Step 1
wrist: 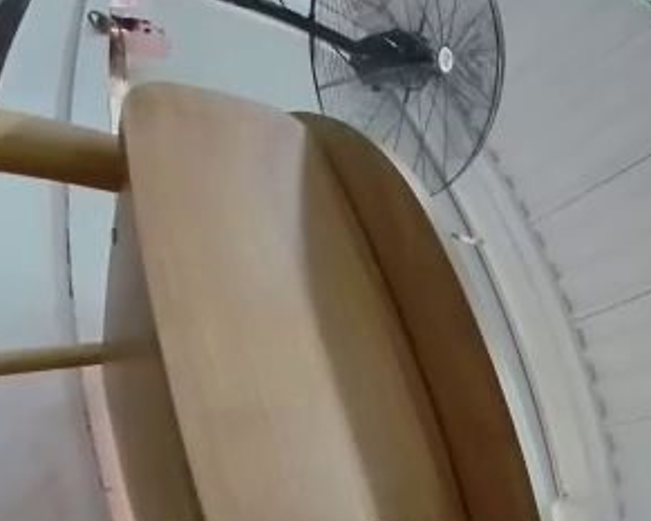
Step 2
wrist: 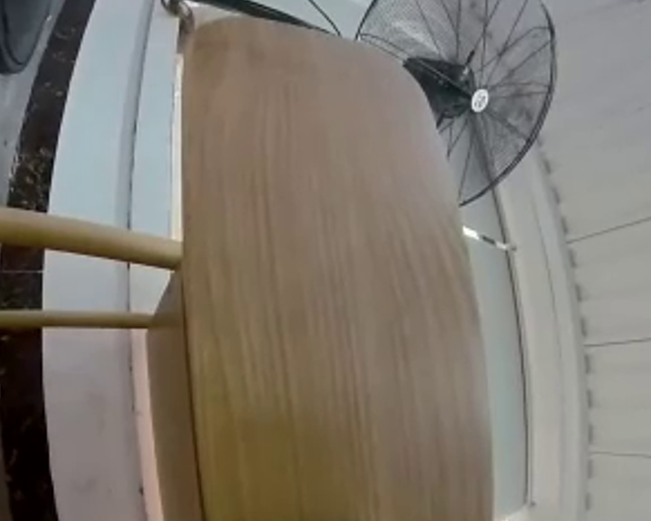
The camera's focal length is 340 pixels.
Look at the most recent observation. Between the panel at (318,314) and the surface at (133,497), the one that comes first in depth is the panel at (318,314).
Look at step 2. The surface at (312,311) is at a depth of 11.3 centimeters.
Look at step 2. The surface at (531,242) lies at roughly 228.8 centimeters from the camera.
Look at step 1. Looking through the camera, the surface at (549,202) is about 232.5 centimeters away.
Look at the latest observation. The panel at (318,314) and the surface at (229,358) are 3.4 centimeters apart.
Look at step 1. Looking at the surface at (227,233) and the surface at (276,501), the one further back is the surface at (227,233).
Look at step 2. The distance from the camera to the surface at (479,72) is 97.9 centimeters.
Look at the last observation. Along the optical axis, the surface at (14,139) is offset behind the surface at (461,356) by 50.2 centimeters.
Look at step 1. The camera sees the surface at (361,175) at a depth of 20.0 centimeters.
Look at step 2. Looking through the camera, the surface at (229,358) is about 9.7 centimeters away.
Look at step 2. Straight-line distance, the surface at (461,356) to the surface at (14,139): 99.1 centimeters.
